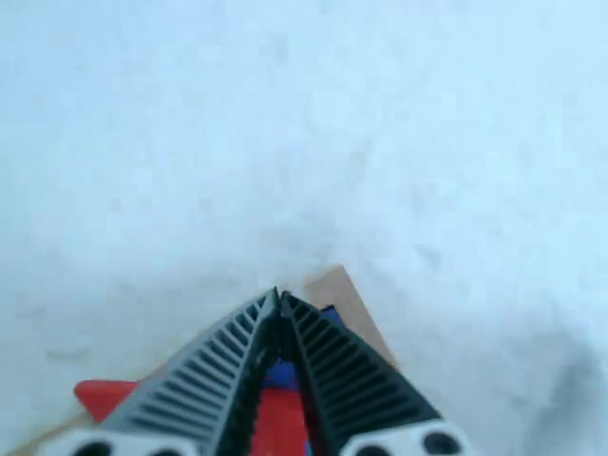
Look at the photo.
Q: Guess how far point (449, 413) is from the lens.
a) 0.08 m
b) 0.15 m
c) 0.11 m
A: b
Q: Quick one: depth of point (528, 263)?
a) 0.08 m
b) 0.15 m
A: b
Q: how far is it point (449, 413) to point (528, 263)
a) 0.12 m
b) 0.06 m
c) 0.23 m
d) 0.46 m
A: b
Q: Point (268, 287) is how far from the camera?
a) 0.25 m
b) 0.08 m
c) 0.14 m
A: c
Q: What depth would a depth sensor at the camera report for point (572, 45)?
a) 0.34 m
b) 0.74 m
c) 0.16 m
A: c
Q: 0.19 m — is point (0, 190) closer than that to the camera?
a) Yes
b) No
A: a
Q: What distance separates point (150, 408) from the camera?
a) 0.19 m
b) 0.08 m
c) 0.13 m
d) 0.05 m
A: b
